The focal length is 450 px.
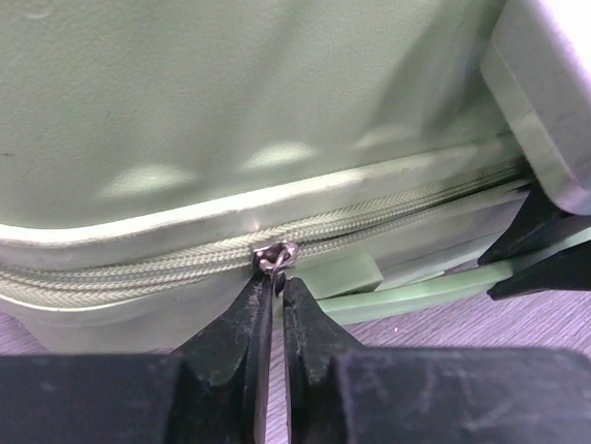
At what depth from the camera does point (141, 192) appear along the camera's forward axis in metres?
0.095

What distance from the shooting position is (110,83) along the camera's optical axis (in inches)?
2.77

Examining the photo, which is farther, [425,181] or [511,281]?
[511,281]

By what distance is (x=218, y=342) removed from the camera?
88mm

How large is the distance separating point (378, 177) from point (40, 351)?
0.183 m

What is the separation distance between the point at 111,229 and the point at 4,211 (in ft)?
0.068

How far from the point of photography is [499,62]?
9.1 cm

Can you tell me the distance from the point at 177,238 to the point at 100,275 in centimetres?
2.1

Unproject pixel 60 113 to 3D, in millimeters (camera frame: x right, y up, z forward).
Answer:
(-38, 18, 71)

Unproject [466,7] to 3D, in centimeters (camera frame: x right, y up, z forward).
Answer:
(3.4, 4.2, 9.0)

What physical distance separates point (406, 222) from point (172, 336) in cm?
9.7

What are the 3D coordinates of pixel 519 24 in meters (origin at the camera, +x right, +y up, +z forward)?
(0.040, 0.036, 0.082)

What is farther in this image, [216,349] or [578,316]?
[578,316]

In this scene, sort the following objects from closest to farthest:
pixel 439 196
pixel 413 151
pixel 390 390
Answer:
pixel 390 390
pixel 413 151
pixel 439 196

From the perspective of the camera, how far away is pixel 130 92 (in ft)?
0.240

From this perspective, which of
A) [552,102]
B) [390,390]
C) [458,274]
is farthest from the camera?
[458,274]

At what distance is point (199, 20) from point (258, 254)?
0.239 ft

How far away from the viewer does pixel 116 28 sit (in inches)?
2.50

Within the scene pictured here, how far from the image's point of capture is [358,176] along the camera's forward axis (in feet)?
0.406

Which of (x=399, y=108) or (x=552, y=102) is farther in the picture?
(x=399, y=108)

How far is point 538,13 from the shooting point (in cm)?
7.6

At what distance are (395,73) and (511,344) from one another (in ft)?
0.841

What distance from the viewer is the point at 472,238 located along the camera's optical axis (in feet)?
0.713
